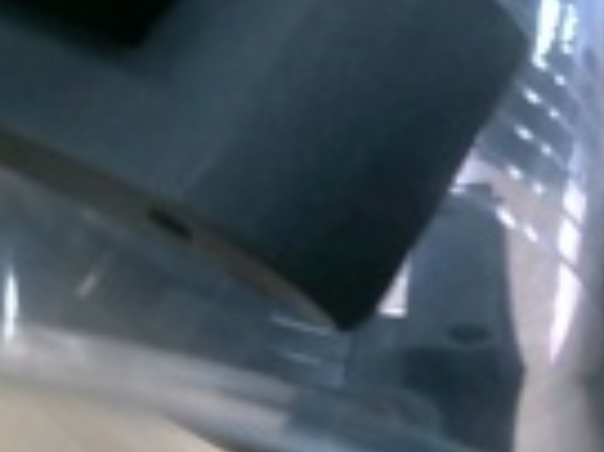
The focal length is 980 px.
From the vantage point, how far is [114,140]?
0.168 ft

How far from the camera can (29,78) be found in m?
0.055

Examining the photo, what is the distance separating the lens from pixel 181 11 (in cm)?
5.4

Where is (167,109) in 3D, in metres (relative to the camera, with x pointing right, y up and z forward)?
(-0.007, 0.006, 0.051)

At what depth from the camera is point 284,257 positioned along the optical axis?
5.0cm

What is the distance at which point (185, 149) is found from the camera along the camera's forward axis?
50mm

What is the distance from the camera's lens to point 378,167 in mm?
53

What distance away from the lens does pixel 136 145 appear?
51mm

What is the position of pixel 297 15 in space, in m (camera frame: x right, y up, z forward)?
(0.000, 0.011, 0.052)

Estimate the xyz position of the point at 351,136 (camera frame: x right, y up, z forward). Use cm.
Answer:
(0.3, 0.5, 5.2)

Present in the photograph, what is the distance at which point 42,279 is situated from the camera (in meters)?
0.075

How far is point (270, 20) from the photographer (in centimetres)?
5.2
